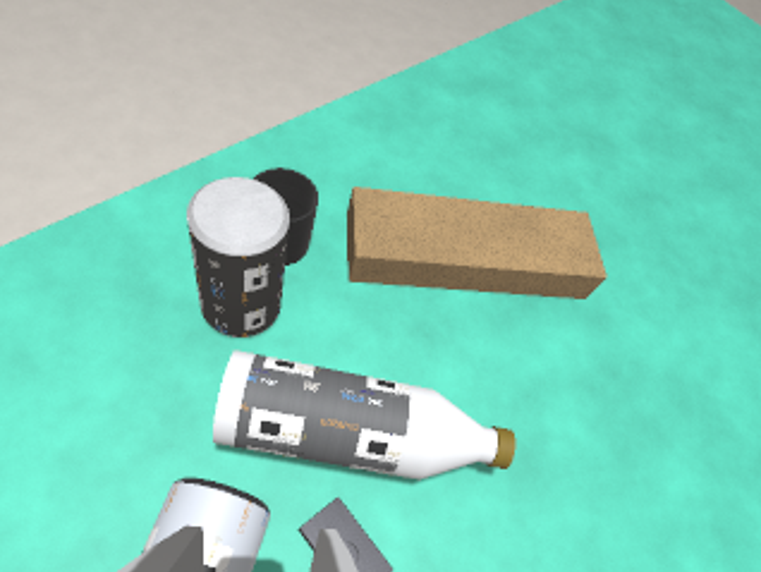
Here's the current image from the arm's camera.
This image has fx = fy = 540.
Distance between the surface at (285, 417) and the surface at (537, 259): 280 mm
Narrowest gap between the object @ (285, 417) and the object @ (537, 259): 108 mm
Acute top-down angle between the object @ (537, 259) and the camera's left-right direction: 3°
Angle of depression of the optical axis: 55°
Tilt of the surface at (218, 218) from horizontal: 0°
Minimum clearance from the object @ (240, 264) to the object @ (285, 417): 29 mm
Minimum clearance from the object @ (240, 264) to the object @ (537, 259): 65 mm
